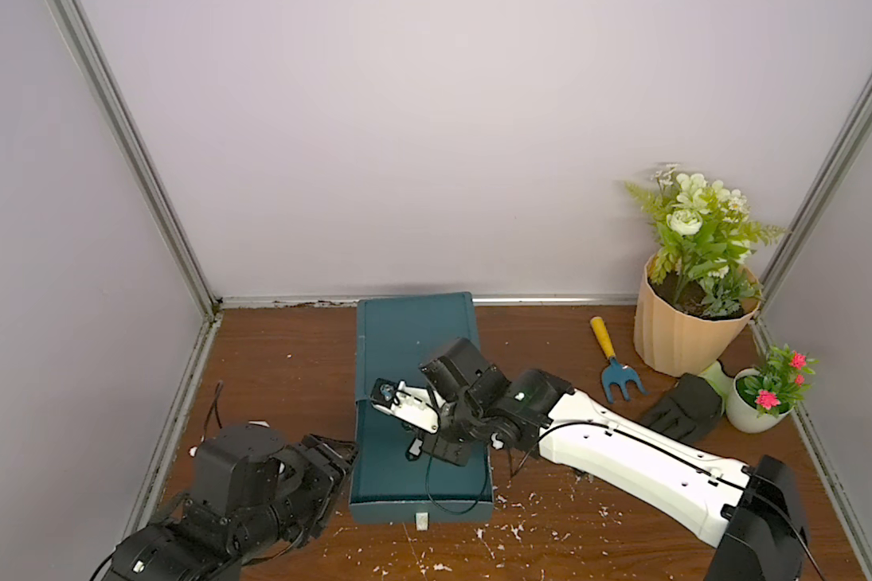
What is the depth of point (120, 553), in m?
0.458
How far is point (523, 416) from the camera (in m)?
0.563
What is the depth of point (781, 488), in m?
0.481
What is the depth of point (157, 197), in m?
1.038
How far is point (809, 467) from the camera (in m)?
0.998
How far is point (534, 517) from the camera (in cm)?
92.8
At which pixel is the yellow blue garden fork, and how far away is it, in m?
(614, 373), 1.106 m
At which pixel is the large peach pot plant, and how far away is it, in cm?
(699, 286), 103.1 cm
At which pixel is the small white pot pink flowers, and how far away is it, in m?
(759, 399), 0.930 m
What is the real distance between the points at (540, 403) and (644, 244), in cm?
70.5
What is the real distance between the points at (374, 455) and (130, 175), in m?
0.653
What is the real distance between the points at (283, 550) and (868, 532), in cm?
94.8
